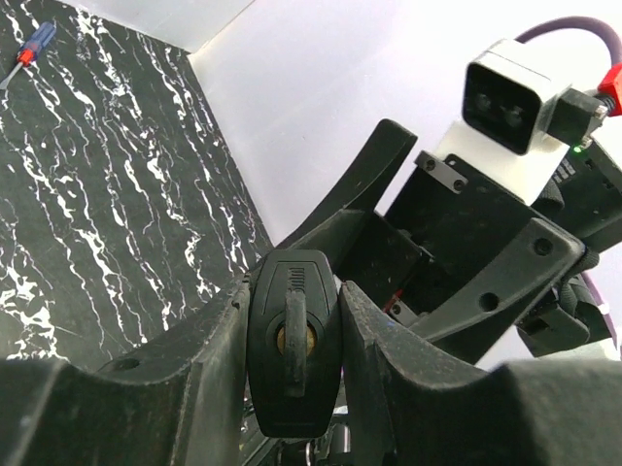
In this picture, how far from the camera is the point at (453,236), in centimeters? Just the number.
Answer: 21.9
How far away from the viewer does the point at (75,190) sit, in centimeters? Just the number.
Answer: 51.4
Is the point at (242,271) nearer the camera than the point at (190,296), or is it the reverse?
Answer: point at (190,296)
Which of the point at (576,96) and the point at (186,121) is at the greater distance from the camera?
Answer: point at (186,121)
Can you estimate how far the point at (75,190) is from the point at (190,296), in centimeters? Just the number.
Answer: 20.9
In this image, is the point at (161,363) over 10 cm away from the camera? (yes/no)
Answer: no
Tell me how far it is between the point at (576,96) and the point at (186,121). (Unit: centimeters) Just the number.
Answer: 71.3
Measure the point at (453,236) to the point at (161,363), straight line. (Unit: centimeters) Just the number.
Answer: 17.7
